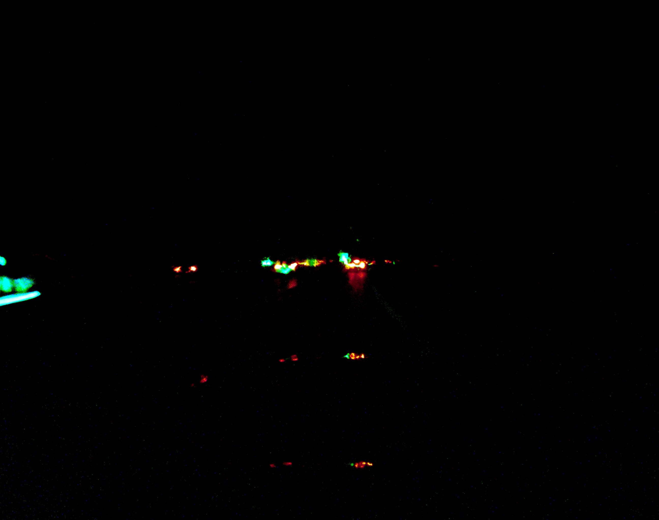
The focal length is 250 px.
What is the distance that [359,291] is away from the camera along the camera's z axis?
11.6 meters

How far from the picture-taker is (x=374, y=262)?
5490 cm

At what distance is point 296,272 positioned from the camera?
21.7 meters

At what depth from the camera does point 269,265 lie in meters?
21.6

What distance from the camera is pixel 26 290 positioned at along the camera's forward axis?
474 inches

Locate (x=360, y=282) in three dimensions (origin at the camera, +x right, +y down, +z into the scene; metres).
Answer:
(1.74, 1.57, 16.54)

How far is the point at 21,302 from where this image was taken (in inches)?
373

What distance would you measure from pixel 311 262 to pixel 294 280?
36.6 m

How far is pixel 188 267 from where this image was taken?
20043mm

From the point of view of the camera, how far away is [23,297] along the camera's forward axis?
11414mm

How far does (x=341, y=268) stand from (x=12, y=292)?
59846mm

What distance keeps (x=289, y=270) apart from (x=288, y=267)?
249mm

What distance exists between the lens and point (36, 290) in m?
12.6

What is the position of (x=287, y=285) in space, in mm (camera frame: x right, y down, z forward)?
(-2863, 1641, 15059)

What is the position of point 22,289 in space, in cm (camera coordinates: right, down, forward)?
(-1513, 149, 1197)
